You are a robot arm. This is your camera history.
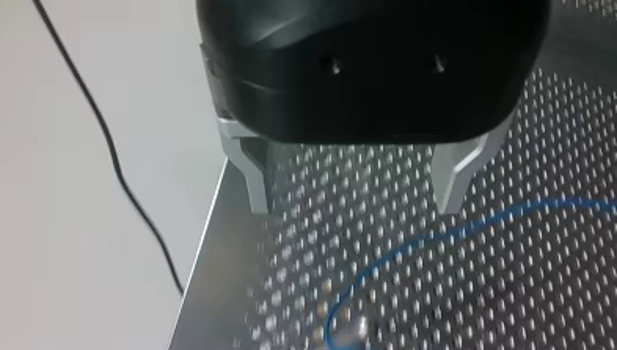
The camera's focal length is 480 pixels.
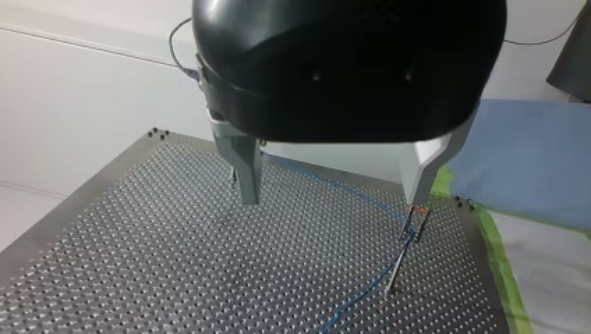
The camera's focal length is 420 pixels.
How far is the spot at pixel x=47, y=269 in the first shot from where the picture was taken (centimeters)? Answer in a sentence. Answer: The distance from the camera to the spot at pixel x=47, y=269 in the first shot comes out to 38.4 centimeters.
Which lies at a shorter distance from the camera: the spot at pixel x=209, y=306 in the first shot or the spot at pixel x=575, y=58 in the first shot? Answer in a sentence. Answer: Of the spot at pixel x=209, y=306 in the first shot and the spot at pixel x=575, y=58 in the first shot, the camera is closer to the spot at pixel x=209, y=306 in the first shot.
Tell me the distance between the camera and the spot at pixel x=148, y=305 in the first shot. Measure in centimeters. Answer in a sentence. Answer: The spot at pixel x=148, y=305 in the first shot lies at roughly 38.6 centimeters from the camera.
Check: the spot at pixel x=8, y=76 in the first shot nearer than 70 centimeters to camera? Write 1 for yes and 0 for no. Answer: 1
